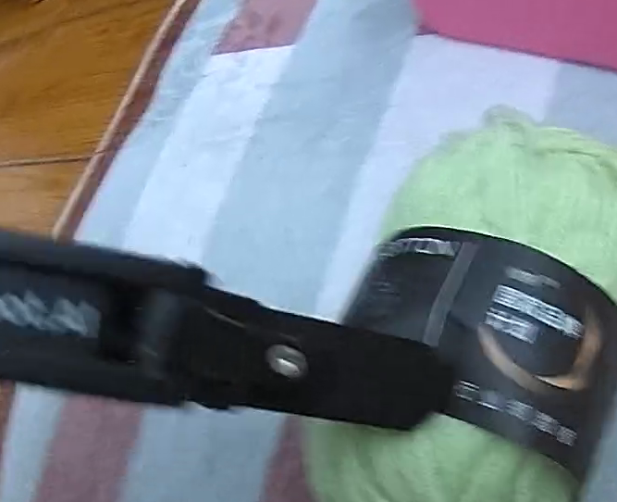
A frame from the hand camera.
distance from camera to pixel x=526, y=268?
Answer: 14.2cm
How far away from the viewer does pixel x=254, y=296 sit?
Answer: 25.9cm
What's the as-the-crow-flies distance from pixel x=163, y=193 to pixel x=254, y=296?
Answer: 8.5cm
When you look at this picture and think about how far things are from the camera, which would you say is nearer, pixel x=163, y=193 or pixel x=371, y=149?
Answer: pixel x=371, y=149
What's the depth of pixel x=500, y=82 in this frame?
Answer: 25.5cm
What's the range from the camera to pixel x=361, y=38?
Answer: 30.4cm
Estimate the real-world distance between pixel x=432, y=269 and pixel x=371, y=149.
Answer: 12.6cm
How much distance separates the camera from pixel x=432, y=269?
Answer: 14.8cm
